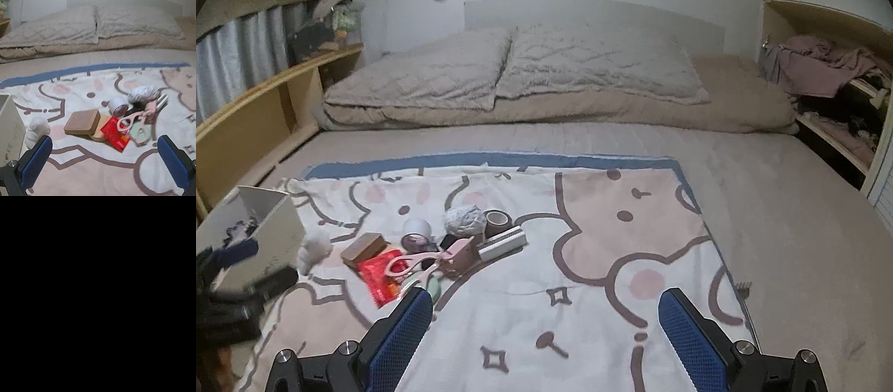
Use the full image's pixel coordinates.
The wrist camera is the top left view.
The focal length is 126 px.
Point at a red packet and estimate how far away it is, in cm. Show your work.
Position in the image: (115, 134)
Edge pixels: (106, 122), (126, 146)
Size in pixels = sqrt((126 - 106)**2 + (146 - 122)**2) = 31 px
Physical size ~ 6.4 cm
Distance = focal length * physical size / size in pixels = 126 * 6.4 / 31 = 26.0 cm
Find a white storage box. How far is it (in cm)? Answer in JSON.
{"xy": [2, 124], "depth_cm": 17.5}
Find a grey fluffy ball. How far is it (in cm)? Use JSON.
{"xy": [143, 93], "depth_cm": 30.0}
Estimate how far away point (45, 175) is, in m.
0.193
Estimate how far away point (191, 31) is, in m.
0.797
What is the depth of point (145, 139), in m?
0.243
